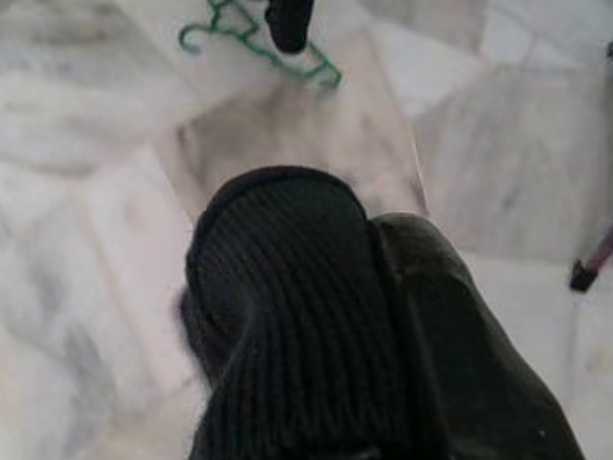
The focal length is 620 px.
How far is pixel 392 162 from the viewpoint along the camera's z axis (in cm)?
86.5

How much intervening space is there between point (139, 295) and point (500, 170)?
512 millimetres

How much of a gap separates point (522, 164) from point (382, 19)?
30.1 cm

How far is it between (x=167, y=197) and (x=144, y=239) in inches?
2.58

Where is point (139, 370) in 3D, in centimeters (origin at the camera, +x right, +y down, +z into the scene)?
(-19.2, 16.2, 69.6)

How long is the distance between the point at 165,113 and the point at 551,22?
59.9cm

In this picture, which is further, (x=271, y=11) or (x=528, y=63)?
(x=528, y=63)

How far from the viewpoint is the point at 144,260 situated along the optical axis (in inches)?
29.81

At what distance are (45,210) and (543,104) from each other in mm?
705

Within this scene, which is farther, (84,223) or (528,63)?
(528,63)

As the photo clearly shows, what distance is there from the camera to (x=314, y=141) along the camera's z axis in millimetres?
865

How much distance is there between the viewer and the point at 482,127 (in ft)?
2.967

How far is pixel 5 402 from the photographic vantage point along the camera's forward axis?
2.176 feet

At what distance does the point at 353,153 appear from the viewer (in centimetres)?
86.4

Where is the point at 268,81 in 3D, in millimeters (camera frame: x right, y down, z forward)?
(-56, -210, 899)

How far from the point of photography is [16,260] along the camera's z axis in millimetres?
738

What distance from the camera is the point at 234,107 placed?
87.4 cm

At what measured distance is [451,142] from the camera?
2.913ft

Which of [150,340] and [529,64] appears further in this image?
[529,64]

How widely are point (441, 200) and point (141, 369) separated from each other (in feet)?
1.458

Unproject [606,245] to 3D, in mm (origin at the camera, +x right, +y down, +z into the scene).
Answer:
(364, 20, 789)
